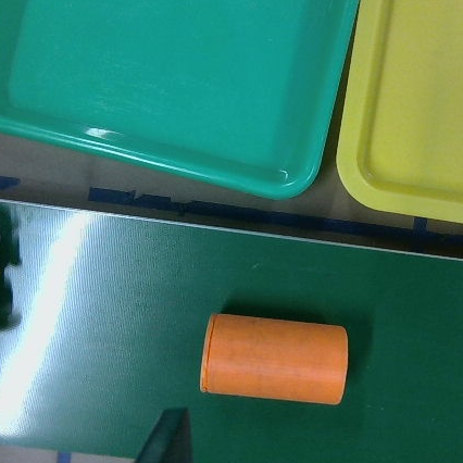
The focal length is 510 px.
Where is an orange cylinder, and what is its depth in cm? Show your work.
Position in the image: (274, 358)
Edge pixels: (203, 352), (348, 366)
Size in pixels = √((348 − 203)² + (366 − 352)²) = 146 px
Physical size ≈ 8.1 cm
Distance from the camera = focal length × physical size / size in pixels = 510 × 8.1 / 146 = 28.3 cm
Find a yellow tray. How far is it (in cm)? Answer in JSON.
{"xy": [385, 187], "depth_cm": 36.3}
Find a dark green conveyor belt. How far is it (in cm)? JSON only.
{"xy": [439, 302], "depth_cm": 32.0}
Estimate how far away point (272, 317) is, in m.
0.317
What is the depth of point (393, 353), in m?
0.321
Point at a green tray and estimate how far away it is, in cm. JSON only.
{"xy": [26, 117], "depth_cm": 34.9}
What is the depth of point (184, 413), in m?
0.142
